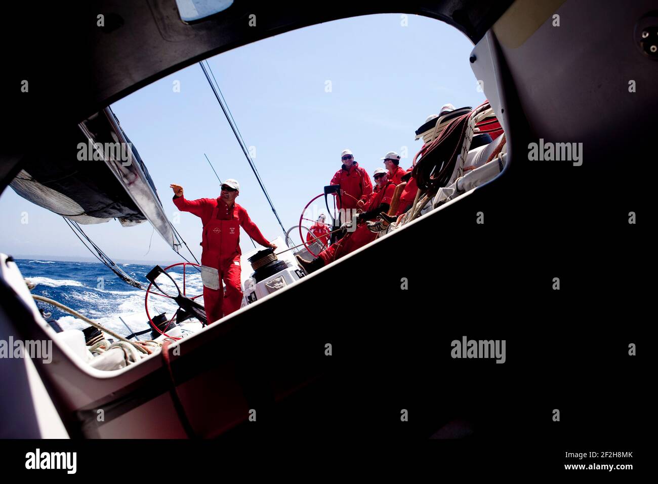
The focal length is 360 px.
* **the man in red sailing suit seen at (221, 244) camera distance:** 4.28 metres
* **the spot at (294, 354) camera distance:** 1.59 metres
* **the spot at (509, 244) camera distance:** 1.60 metres
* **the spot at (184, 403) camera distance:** 1.57 metres
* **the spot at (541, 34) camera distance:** 1.58 metres
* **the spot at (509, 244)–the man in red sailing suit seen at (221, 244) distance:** 3.39 metres
